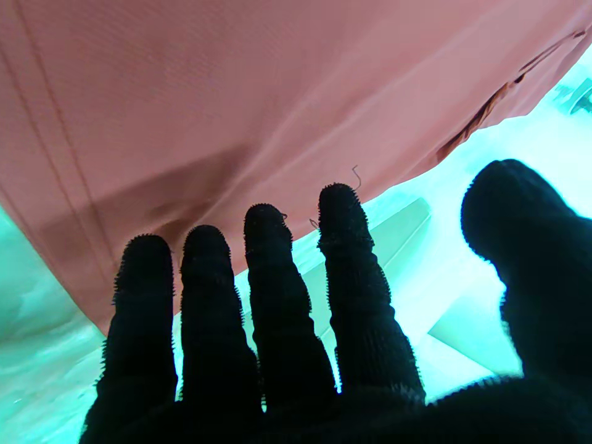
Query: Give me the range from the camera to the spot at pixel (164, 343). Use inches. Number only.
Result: 3.6
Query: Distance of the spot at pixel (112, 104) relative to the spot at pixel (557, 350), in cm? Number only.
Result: 12.4
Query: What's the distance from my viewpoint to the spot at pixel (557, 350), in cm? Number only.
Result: 5.6
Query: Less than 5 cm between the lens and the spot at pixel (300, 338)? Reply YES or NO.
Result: NO
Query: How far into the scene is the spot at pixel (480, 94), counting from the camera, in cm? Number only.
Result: 33.8
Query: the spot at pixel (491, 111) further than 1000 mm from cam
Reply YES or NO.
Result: NO
